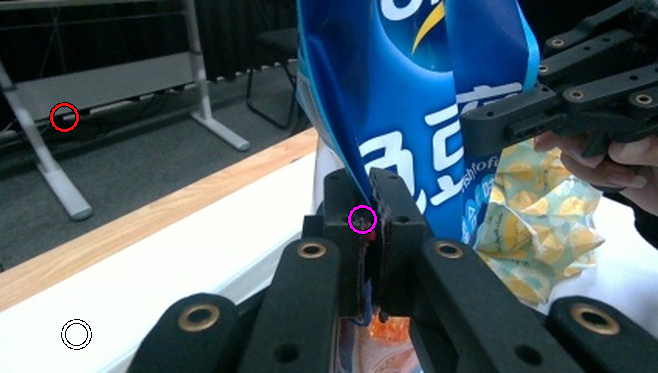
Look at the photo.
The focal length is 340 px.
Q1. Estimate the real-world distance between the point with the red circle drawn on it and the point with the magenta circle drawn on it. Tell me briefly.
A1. Around 2.272 m.

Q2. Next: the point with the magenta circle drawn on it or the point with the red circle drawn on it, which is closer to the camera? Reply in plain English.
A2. Should be the point with the magenta circle drawn on it.

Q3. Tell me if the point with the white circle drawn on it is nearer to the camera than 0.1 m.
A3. no

